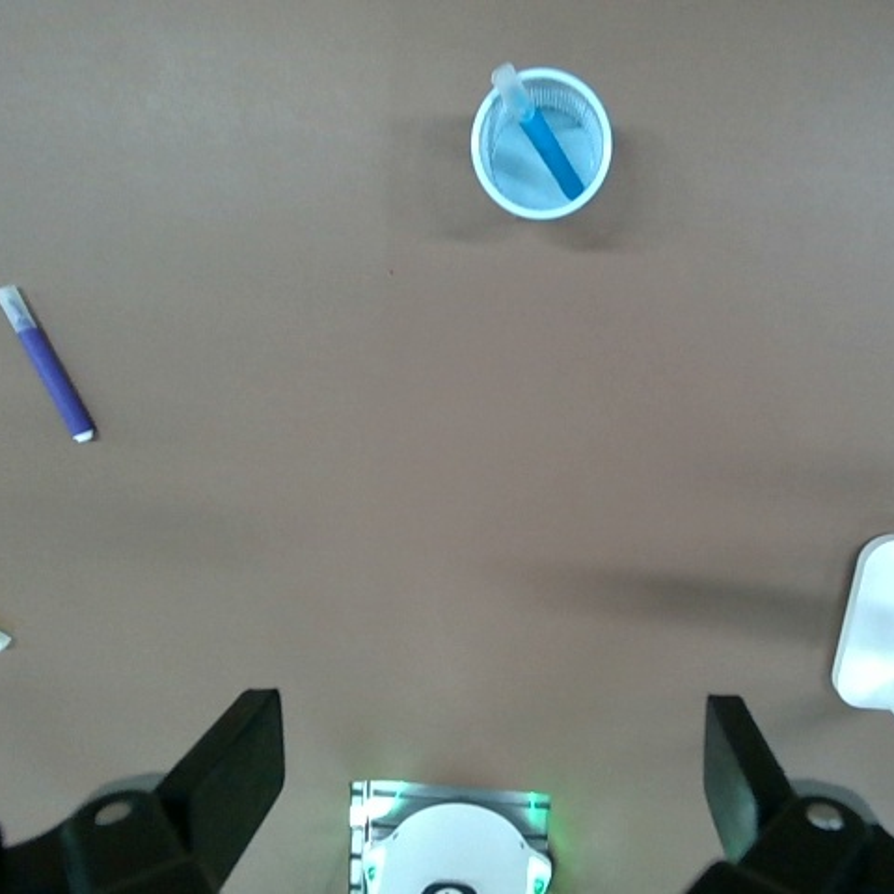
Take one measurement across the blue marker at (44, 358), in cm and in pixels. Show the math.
Real span ≈ 13.5 cm
Opposite edges: (5, 287), (89, 441)
Apparent span = √((89 - 5)² + (441 - 287)²) = 175 px
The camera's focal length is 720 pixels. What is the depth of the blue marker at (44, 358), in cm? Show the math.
Distance = focal length · real span / apparent span = 720 · 13.5 / 175 = 55.5 cm
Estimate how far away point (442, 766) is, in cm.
69.3
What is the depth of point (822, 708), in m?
0.677
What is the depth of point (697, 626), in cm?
65.4
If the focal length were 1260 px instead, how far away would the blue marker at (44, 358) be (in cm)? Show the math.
Distance = focal length · real span / apparent span = 1260 · 13.5 / 175 = 97.2 cm
